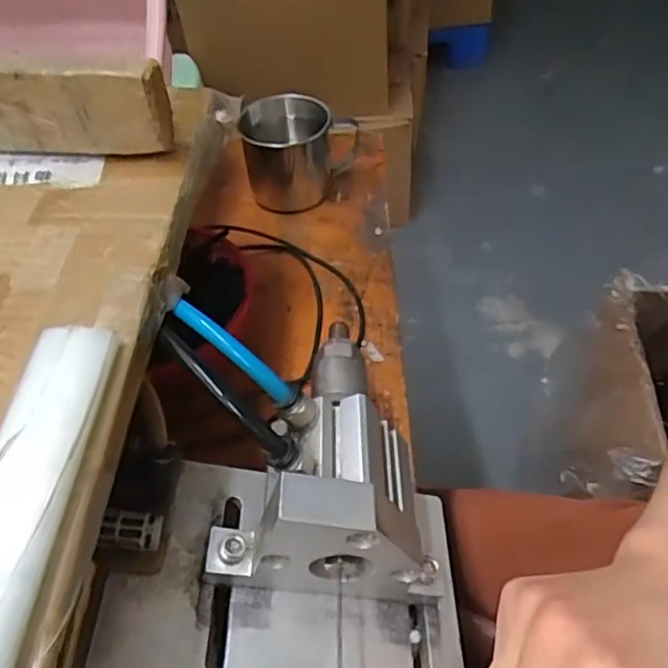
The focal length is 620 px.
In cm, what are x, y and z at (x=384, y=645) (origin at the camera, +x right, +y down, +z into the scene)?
(2.2, 13.6, 26.9)

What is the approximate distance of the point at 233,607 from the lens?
262 mm

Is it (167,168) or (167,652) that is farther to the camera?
(167,168)

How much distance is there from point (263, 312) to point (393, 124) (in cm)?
115.8

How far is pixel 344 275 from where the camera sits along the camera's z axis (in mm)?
462

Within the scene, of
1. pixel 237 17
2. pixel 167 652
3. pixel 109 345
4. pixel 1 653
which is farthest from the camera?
pixel 237 17

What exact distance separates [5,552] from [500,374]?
4.526 ft

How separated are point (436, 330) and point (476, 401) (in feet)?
0.710

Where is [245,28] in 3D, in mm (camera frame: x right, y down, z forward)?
(-195, -668, 1348)

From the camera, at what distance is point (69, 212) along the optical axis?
283mm

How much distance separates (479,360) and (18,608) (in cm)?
134.6

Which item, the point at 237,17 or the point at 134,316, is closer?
the point at 134,316

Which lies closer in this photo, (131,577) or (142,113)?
(131,577)

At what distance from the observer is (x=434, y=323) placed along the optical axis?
56.01 inches

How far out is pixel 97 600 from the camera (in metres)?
0.248

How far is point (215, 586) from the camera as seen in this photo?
0.266 metres

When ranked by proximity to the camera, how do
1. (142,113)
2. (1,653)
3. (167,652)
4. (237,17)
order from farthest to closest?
(237,17) → (142,113) → (167,652) → (1,653)

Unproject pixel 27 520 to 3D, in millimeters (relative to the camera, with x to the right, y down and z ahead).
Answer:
(-87, 53, 175)

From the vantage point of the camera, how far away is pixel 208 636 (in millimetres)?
252

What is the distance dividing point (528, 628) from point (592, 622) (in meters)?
0.023

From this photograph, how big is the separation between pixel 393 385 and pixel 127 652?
0.214 m

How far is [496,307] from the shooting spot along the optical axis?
1.430 metres

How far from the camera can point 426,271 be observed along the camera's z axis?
5.164 feet
